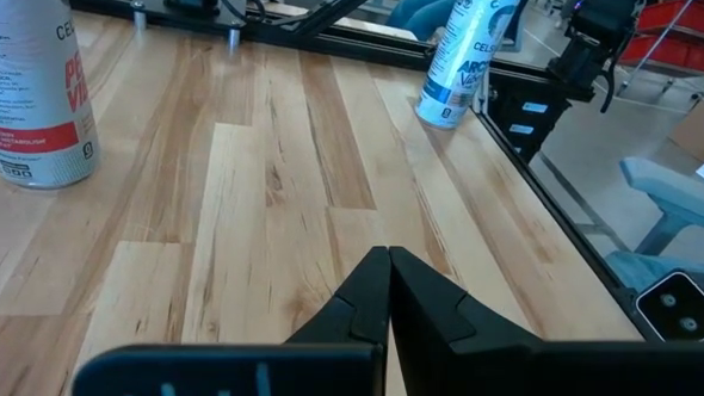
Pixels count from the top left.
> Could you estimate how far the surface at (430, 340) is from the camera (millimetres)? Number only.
67
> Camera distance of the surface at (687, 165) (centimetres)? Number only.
296.6
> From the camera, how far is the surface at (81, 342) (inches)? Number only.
7.3
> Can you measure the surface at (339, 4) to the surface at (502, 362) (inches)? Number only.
20.7
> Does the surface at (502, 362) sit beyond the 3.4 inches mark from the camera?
nope
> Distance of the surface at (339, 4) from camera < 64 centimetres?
yep
